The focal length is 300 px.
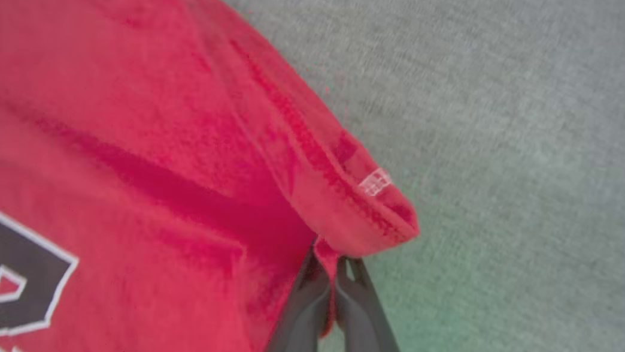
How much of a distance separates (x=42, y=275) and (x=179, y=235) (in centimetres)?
6.4

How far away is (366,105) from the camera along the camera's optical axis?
0.135 m

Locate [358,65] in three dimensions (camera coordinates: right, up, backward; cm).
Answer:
(2.1, 5.0, -13.7)

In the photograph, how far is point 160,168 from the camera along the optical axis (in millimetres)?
137

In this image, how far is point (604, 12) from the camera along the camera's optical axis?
0.448 ft

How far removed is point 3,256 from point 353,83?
0.181 metres

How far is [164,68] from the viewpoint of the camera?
142 mm

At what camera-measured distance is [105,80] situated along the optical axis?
14.2 cm

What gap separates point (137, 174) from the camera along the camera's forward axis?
0.137 metres

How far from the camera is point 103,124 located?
0.140 metres

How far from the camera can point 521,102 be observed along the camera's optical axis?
0.132 m

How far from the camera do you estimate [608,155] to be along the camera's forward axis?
0.129 m

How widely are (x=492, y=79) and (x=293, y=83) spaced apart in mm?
91

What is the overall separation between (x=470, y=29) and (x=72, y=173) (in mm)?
197

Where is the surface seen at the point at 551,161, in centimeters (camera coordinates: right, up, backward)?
(10.9, 0.7, -12.9)

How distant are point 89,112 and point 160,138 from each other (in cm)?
3.7

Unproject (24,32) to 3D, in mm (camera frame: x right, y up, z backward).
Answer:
(-141, 70, -147)

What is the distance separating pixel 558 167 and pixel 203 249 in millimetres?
165
